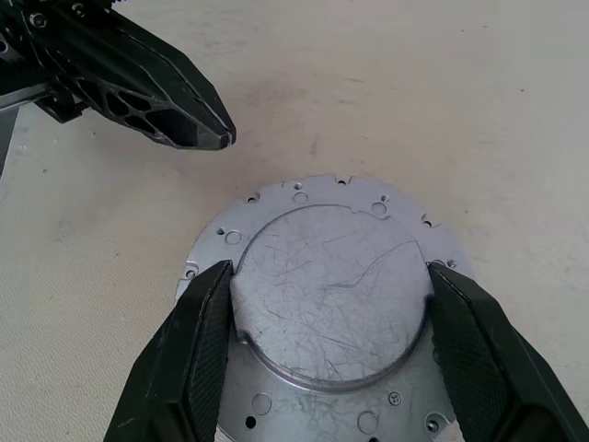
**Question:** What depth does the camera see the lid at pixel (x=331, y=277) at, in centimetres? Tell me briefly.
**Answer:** The estimated depth of the lid at pixel (x=331, y=277) from the camera is 9.9 centimetres.

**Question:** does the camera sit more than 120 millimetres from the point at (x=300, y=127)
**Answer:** Yes.

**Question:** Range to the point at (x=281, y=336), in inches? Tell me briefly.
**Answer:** The point at (x=281, y=336) sits 3.6 inches from the camera.

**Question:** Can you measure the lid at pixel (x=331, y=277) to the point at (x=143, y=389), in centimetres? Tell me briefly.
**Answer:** The 3D distance between the lid at pixel (x=331, y=277) and the point at (x=143, y=389) comes to 5.3 centimetres.

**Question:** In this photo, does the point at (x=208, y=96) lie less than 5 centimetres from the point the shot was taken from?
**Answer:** No.

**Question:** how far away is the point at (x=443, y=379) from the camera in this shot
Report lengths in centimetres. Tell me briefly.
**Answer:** The depth of the point at (x=443, y=379) is 8.7 centimetres.

